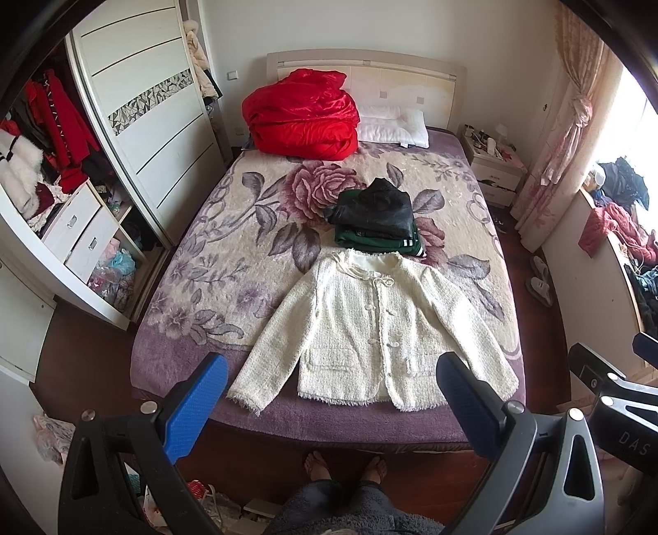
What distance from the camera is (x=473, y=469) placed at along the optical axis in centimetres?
100.0

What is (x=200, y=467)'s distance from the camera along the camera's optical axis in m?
1.03

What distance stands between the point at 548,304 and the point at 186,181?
10.195 feet

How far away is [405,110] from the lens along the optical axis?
1.60 m

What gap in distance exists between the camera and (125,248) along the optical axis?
1397mm

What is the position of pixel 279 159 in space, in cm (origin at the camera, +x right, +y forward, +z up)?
(-33.0, 136.8, 73.0)

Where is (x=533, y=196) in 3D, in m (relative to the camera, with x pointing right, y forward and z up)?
(1.710, 1.573, 0.717)

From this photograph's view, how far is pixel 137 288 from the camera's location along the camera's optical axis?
1520mm

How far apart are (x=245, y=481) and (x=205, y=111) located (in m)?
2.77

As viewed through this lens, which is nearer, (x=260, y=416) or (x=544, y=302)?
(x=260, y=416)

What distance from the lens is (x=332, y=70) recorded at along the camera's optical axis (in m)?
1.43

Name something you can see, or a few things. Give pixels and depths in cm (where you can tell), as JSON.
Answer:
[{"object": "cream jacket", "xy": [370, 329]}, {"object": "bed", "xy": [329, 424], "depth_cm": 71.2}]

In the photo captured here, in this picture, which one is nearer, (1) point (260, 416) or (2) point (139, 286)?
(1) point (260, 416)

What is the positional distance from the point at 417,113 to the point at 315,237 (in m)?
1.47

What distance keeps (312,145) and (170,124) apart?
118.4cm

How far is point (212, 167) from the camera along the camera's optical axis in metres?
2.05

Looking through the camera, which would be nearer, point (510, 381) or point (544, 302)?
point (510, 381)

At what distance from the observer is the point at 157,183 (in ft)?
4.71
